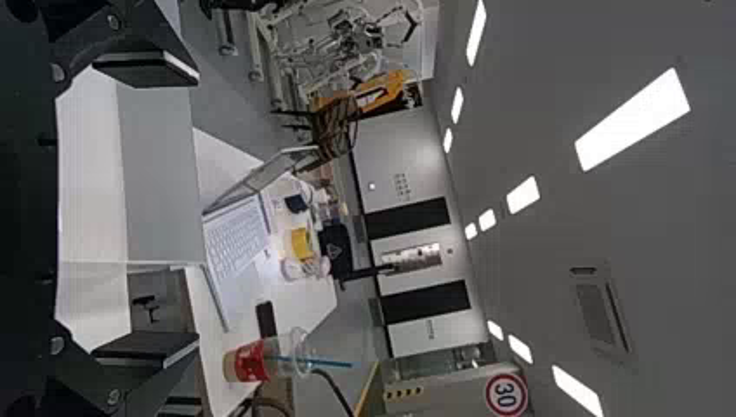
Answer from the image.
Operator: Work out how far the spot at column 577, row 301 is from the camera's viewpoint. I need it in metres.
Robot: 3.80 metres
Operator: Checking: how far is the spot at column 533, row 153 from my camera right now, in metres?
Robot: 4.17 metres
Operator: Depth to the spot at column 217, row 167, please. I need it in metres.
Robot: 0.88 metres
